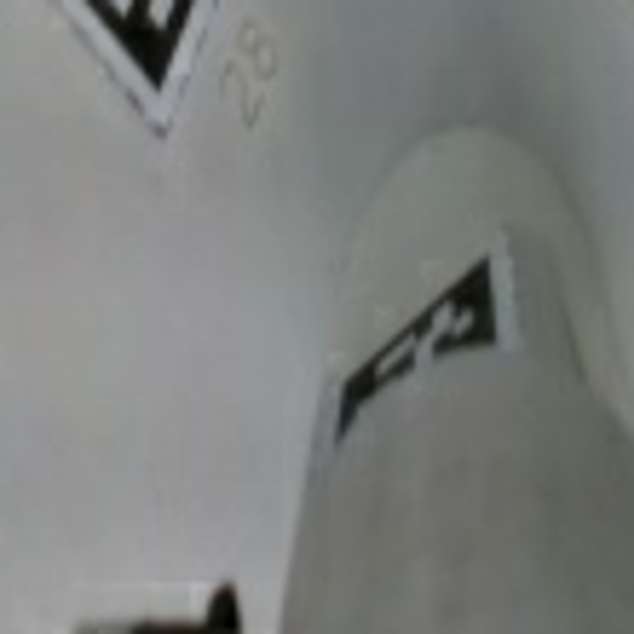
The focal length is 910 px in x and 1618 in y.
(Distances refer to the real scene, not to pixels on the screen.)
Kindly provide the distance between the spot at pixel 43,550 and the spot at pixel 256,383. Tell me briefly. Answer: Around 1.6 inches.
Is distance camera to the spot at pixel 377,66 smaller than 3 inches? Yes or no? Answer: no
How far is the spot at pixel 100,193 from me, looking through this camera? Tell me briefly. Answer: Its depth is about 5.8 inches.
